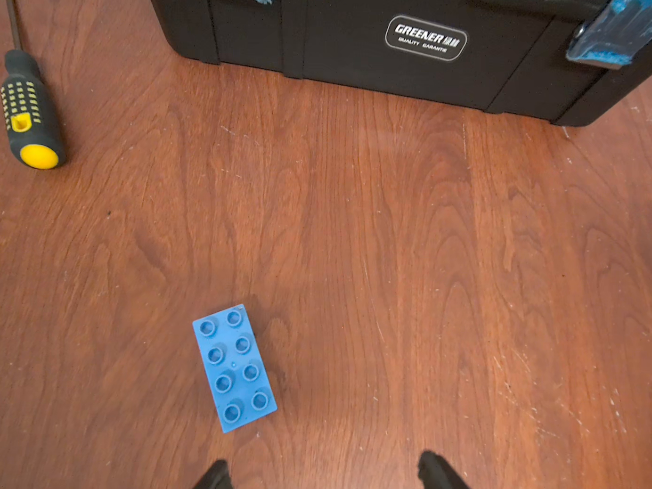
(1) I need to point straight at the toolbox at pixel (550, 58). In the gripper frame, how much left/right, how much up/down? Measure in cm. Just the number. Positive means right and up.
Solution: (15.8, 12.1)
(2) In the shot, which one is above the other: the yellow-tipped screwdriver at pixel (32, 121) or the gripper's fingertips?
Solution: the yellow-tipped screwdriver at pixel (32, 121)
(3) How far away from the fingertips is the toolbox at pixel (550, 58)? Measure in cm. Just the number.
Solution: 29.1
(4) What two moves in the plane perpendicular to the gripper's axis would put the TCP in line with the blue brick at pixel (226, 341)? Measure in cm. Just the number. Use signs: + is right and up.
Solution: (-6.3, -2.5)
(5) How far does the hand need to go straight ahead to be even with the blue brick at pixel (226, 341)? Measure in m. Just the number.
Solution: 0.089
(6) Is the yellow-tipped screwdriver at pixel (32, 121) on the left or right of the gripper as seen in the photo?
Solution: left
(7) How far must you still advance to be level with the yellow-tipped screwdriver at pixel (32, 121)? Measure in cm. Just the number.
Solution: 15.9
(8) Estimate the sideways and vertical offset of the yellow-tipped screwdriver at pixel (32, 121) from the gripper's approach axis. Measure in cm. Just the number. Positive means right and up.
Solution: (-19.0, 8.3)
